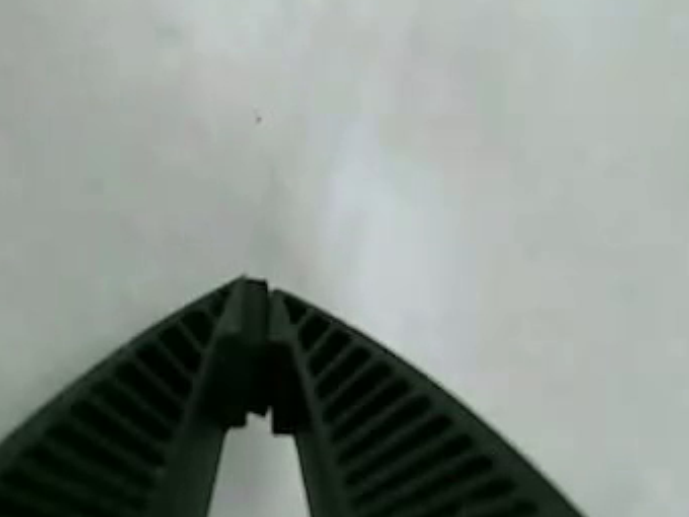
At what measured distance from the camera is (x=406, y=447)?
0.097 m

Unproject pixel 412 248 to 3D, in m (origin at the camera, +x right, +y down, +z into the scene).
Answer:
(0.011, -0.002, 0.143)

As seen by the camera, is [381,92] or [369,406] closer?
[369,406]

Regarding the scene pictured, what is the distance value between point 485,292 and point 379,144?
0.028 m

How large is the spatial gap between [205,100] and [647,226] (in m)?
0.071

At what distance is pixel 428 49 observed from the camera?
0.464 ft

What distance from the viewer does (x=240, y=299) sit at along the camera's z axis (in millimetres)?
125

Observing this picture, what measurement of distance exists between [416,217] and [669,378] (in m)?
0.043

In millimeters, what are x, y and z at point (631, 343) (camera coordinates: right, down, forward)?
(42, 12, 138)

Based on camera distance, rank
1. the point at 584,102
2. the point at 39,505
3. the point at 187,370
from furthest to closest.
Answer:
1. the point at 584,102
2. the point at 187,370
3. the point at 39,505

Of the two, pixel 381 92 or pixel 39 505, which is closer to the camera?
pixel 39 505

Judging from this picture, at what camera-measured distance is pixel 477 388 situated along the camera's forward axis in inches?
5.57

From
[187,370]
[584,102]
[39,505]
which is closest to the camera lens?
[39,505]

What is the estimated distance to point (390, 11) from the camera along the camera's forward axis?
0.467 feet

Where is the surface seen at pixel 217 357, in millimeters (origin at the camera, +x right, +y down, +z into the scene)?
(-15, 12, 112)

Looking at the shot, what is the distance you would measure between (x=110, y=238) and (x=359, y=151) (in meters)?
0.044

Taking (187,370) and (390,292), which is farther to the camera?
(390,292)

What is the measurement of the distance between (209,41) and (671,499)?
99 mm

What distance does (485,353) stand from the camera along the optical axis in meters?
0.141

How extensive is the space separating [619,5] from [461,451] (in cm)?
7.6

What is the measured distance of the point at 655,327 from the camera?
0.450 feet

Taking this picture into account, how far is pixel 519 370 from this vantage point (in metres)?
0.140

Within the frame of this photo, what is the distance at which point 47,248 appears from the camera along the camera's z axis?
0.500 feet
